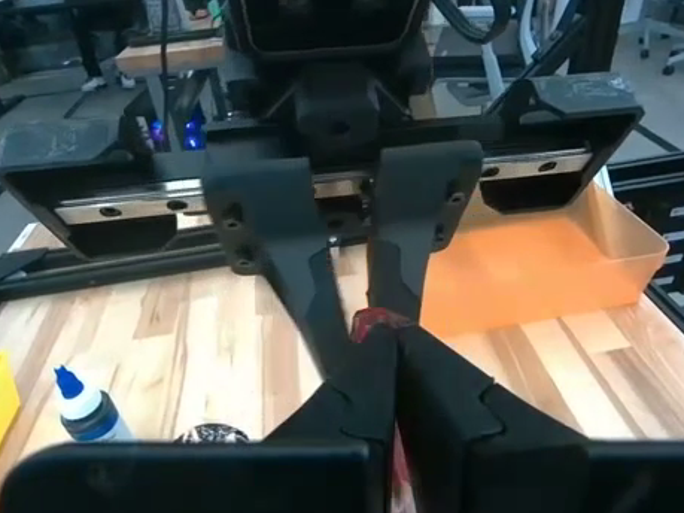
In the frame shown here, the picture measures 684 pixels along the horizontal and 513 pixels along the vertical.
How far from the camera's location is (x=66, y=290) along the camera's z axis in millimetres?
606

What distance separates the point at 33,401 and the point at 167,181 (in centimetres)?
43.5

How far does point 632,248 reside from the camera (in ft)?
1.611

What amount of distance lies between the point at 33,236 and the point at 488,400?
0.798 meters

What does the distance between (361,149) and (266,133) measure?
0.029 m

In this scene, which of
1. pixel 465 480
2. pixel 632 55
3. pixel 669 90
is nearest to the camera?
pixel 465 480

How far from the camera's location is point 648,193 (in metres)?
0.625

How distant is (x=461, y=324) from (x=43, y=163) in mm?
402

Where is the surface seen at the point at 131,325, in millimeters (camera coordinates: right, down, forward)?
(-234, 77, 541)

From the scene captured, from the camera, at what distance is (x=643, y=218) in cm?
64.5

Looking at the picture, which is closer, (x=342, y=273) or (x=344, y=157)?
(x=344, y=157)

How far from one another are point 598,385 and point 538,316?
3.37 inches

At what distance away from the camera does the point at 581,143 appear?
156 millimetres

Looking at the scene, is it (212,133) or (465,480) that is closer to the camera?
(465,480)

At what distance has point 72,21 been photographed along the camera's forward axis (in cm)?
380.4

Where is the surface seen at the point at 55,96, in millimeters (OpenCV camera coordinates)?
(-2505, -1404, 4253)

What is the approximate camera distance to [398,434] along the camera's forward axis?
9.3cm

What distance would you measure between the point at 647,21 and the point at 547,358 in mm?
4677

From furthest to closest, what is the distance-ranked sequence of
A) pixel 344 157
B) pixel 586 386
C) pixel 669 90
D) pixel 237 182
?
pixel 669 90, pixel 586 386, pixel 344 157, pixel 237 182

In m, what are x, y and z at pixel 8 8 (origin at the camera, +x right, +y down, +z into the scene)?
(-2.495, -1.856, 3.634)

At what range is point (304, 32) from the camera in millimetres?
130

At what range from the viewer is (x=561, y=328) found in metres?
0.468

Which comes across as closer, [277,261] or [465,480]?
[465,480]
